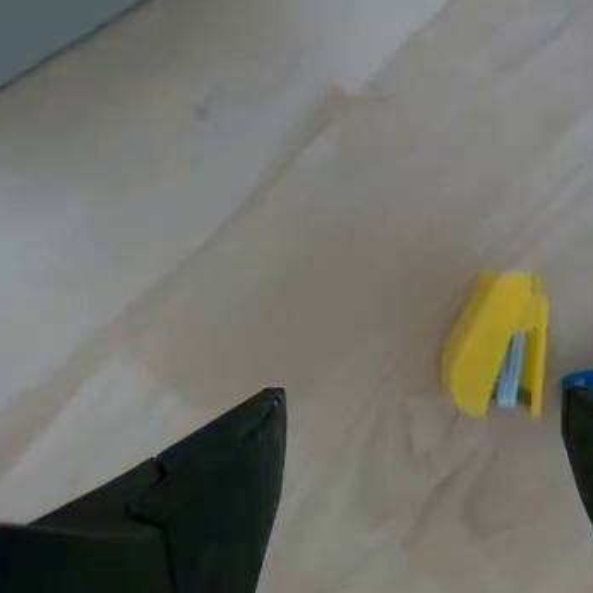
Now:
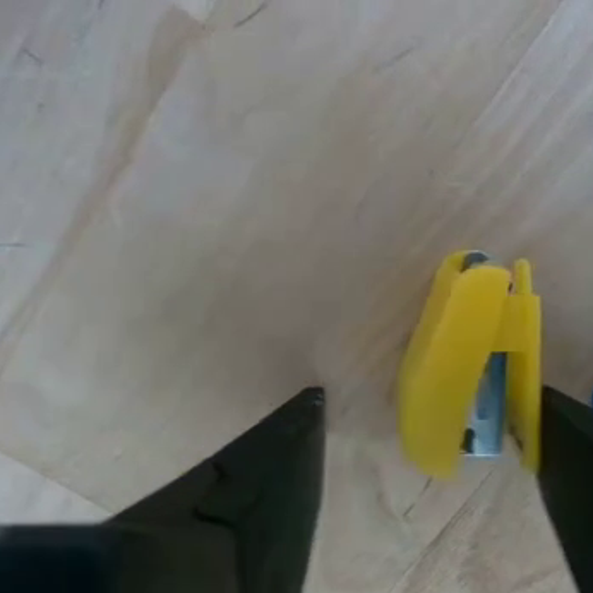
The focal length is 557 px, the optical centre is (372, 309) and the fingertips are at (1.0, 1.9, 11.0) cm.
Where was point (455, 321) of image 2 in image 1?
[489, 304]
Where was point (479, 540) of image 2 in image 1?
[481, 482]
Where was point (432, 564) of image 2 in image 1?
[442, 500]
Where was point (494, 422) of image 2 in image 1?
[513, 379]
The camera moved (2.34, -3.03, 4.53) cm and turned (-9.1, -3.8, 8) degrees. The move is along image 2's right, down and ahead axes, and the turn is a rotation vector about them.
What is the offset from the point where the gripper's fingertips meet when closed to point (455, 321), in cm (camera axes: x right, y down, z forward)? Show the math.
Same point in image 1: (489, 304)
Lens distortion: small
Corrected for the turn = (489, 304) rotated by (9.1, 3.8, -8) degrees = (522, 195)
Shift in y = 195 - 321 = -126 px
Pixels from centre = 195 - 309 = -114 px
Depth = (focal length * move down - pixels from centre * move ahead) / shift = (557 * (-3.03) - (-114) * 4.53) / (-126) = (-1687.71 - (-516.42)) / (-126) = -1171.29 / (-126) = 9.3 cm
Right of the camera = (x - centre x) * depth / focal length = (455 - 372) * 9.3 / 557 = 1.4 cm
Down from the camera = (y - centre y) * depth / focal length = (321 - 309) * 9.3 / 557 = 0.2 cm
From the fingertips = (right, down, depth) - fingertips = (1.4, 0.2, 9.3) - (1.0, 1.9, 11.0) = (0.4, -1.7, -1.7) cm
Would closing now pinch that exact spot? no
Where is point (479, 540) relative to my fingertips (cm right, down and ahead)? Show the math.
Same point in image 1: (481, 482)
Lens distortion: small
Corrected for the turn = (481, 482) rotated by (9.1, 3.8, -8) degrees = (532, 372)
Shift in y = 372 - 540 = -168 px
Pixels from centre = 372 - 309 = 63 px
Depth = (focal length * move down - pixels from centre * move ahead) / shift = (557 * (-3.03) - 63 * 4.53) / (-168) = (-1687.71 - 285.39) / (-168) = -1973.1 / (-168) = 11.7 cm
Right of the camera = (x - centre x) * depth / focal length = (479 - 372) * 11.7 / 557 = 2.2 cm
Down from the camera = (y - centre y) * depth / focal length = (540 - 309) * 11.7 / 557 = 4.9 cm
From the fingertips = (right, down, depth) - fingertips = (2.2, 4.9, 11.7) - (1.0, 1.9, 11.0) = (1.2, 3.0, 0.7) cm
Would closing now pinch that exact spot? no
